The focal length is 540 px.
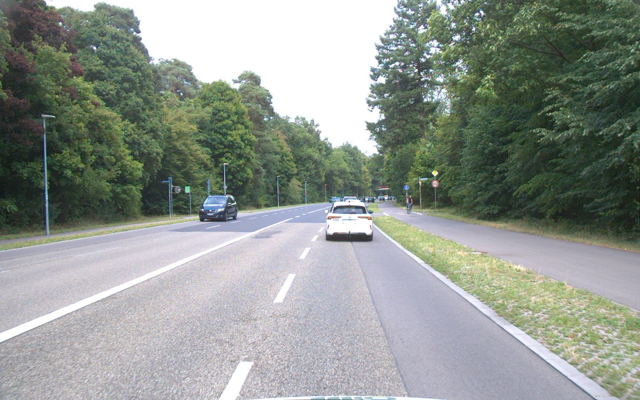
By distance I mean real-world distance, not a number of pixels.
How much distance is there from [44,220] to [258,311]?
25.8 metres

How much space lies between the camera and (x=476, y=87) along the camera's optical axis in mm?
26276

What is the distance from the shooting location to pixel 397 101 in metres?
65.8

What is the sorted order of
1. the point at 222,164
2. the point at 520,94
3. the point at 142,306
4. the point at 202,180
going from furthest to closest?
the point at 222,164, the point at 202,180, the point at 520,94, the point at 142,306

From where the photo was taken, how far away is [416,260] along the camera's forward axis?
13.8 metres

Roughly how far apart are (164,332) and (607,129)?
14077 millimetres

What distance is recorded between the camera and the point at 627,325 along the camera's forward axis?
622cm

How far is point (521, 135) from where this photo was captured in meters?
28.2

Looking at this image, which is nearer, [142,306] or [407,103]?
[142,306]

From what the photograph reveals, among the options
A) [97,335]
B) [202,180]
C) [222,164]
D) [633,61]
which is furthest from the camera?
[222,164]

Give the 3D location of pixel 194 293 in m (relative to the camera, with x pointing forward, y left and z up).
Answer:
(8.66, 2.10, -1.49)

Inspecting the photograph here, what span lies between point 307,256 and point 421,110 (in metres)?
57.8

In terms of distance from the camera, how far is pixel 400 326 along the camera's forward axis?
255 inches

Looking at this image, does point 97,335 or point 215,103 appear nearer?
point 97,335

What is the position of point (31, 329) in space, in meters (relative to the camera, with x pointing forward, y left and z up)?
(6.26, 3.42, -1.47)

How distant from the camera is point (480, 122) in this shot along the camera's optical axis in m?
33.2

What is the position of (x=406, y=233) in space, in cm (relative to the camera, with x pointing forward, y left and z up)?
(2341, -355, -152)

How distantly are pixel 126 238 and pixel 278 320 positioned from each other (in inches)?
623

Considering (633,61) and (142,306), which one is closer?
(142,306)

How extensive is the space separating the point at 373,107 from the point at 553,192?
150ft

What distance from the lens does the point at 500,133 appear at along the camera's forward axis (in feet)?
106

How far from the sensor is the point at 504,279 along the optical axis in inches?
391

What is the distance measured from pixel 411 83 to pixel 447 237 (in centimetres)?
5231
